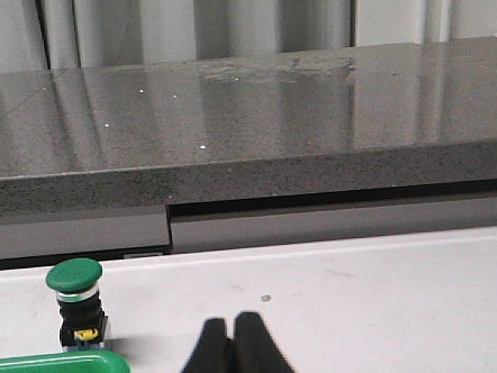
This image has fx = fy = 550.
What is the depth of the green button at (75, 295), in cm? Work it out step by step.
Real size ~ 6.3 cm
Edge pixels: (72, 259), (80, 348)
Apparent size = sqrt((80 - 72)**2 + (348 - 259)**2) = 89 px
Depth = focal length * real size / apparent size = 550 * 6.3 / 89 = 38.9 cm
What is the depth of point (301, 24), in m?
1.145
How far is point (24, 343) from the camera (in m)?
0.447
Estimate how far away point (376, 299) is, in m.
0.469
